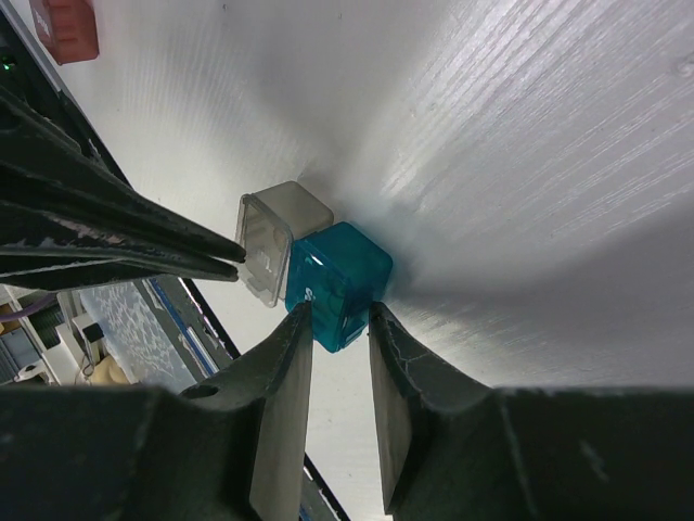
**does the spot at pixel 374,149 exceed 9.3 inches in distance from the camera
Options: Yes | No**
No

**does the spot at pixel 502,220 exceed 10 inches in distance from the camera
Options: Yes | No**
No

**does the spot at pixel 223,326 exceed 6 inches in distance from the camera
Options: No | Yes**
Yes

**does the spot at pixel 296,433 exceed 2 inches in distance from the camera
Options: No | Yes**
Yes

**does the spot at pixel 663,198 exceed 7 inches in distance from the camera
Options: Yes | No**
No

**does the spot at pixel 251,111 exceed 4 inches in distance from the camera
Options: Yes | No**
Yes

